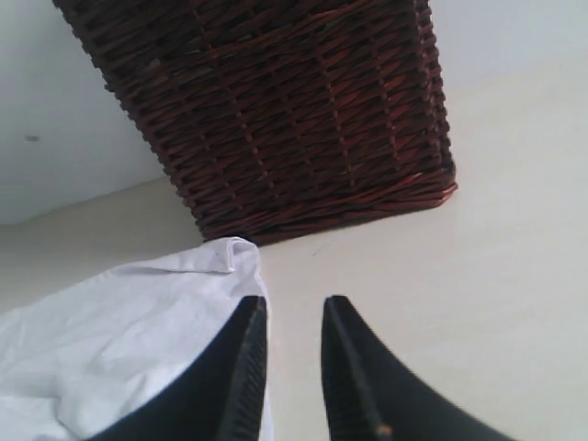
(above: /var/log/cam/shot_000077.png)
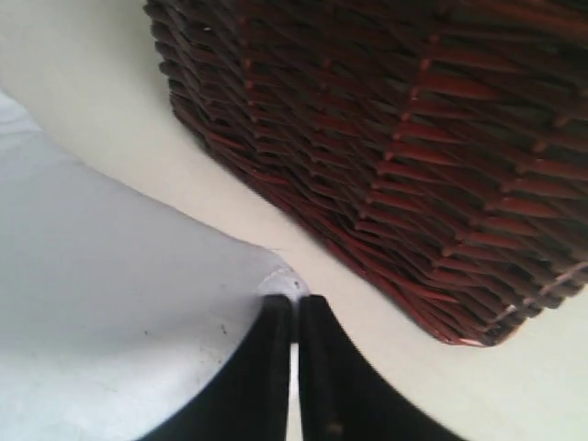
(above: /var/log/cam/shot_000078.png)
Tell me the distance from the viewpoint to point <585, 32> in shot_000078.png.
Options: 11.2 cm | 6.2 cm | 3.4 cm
11.2 cm
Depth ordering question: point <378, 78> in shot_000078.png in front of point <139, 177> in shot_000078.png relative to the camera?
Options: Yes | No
Yes
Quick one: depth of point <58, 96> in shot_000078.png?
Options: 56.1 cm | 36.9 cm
36.9 cm
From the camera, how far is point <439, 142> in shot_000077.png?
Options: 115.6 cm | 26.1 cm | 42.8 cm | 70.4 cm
42.8 cm
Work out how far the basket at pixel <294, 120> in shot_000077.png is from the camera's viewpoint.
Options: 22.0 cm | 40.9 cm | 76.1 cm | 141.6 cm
40.9 cm
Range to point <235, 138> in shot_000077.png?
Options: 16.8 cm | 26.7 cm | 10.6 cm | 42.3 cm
42.3 cm
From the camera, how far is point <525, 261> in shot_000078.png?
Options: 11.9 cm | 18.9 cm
18.9 cm
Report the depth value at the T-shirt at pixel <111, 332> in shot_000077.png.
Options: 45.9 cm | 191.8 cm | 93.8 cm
45.9 cm
